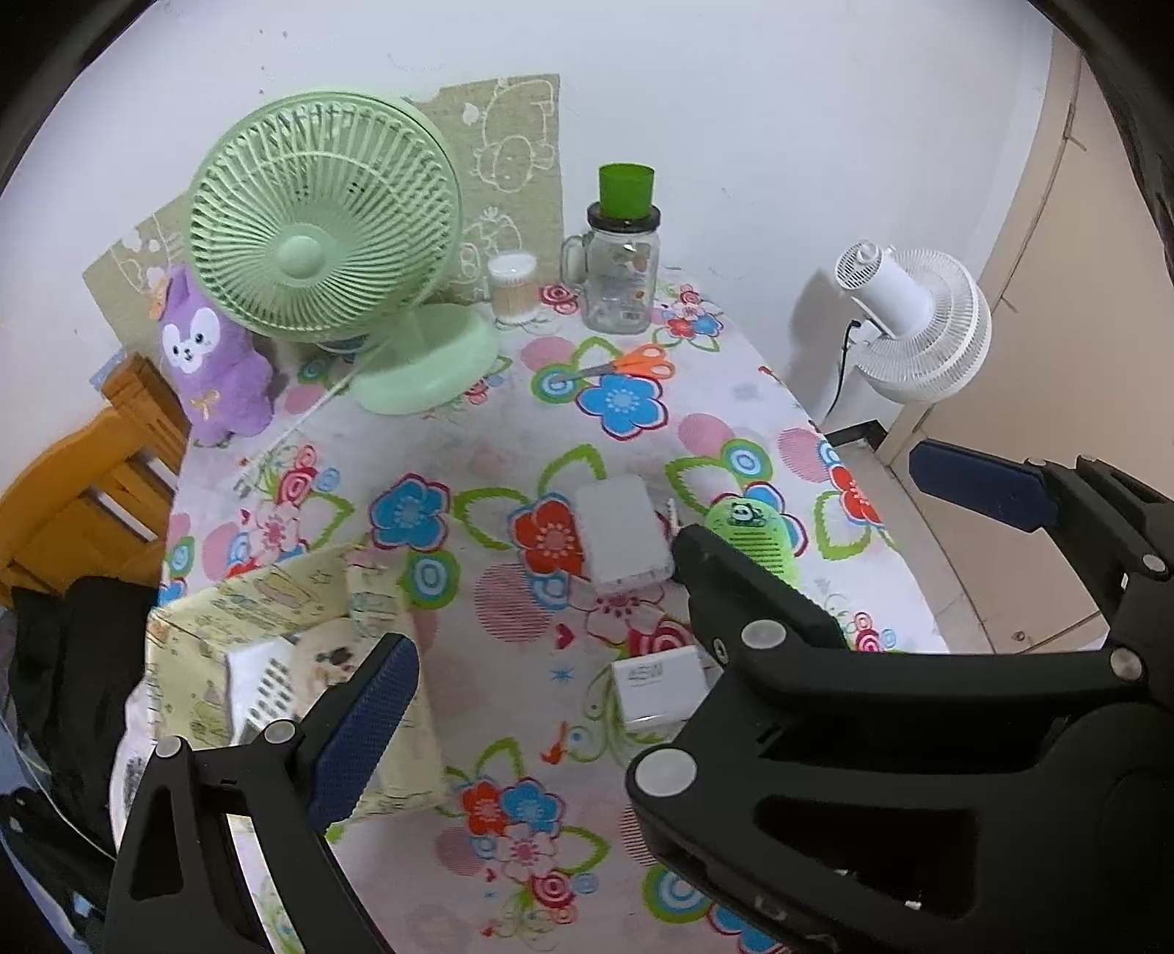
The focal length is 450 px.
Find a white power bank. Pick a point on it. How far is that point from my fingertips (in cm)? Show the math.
Where the fingertips would meet: pixel (590, 629), depth ~ 13.1 cm
White power bank: pixel (621, 531), depth ~ 31.8 cm
Ahead = object depth - fingertip depth = 31.8 - 13.1 = 18.7 cm
Right of the fingertips ~ 2.2 cm
Down from the fingertips ~ -2.1 cm
Total distance = sqrt(ahead**2 + right**2 + down**2) = sqrt(18.7**2 + 2.2**2 + (-2.1)**2) = 18.9 cm
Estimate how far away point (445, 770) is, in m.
0.255
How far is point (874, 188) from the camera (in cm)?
50.9
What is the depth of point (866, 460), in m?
1.302
